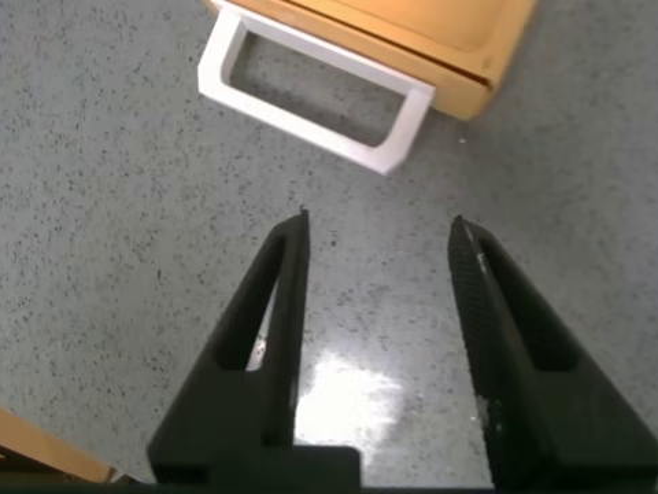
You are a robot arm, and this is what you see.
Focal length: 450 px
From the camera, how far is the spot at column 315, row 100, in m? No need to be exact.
0.32
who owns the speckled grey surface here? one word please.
unknown
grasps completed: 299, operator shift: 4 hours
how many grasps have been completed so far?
299 grasps
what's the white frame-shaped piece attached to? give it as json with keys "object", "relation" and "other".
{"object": "white frame-shaped piece", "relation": "attached to", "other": "orange-tan box-like thing"}
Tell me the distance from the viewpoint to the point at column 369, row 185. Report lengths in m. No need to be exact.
0.32
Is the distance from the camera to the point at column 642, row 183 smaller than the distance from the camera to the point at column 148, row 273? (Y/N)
Y
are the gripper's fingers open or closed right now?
open
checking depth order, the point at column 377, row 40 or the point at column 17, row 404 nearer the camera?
point at column 377, row 40
